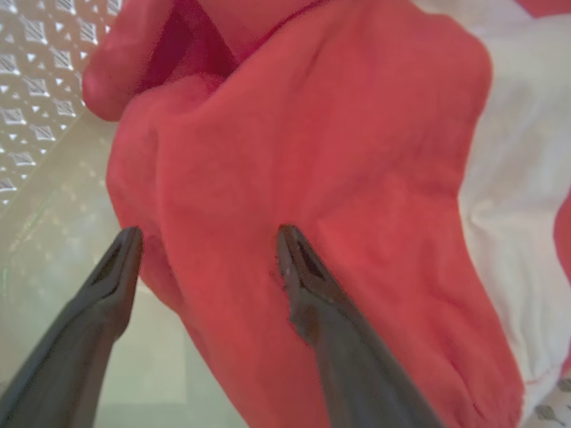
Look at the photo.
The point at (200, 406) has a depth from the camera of 0.161 metres.
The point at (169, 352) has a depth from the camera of 0.154 metres.
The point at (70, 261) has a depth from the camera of 0.134 metres.
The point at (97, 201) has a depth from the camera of 0.134 metres.
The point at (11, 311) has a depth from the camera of 0.123 metres.
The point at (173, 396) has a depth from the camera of 0.157 metres.
